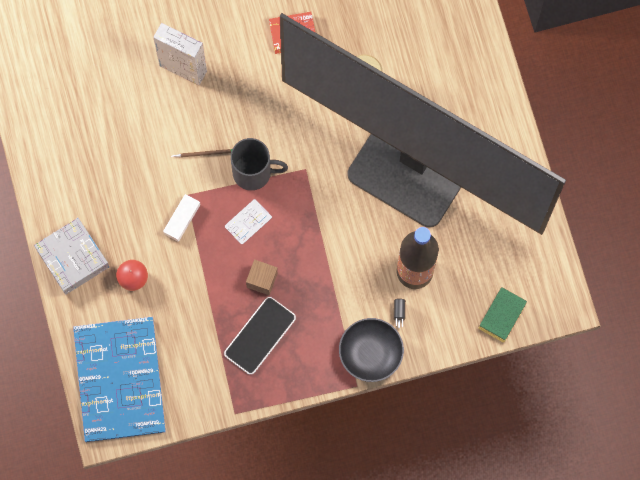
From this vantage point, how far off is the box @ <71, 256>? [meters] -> Roughly 4.30 metres.
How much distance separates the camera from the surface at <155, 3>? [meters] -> Roughly 4.48 metres.
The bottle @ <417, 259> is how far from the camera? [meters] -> Roughly 4.13 metres.
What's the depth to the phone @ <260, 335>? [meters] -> Roughly 4.29 metres.
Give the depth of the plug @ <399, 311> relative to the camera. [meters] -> Roughly 4.28 metres.
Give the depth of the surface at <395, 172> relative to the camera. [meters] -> Roughly 4.38 metres.
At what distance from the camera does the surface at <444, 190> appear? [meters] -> Roughly 4.37 metres.
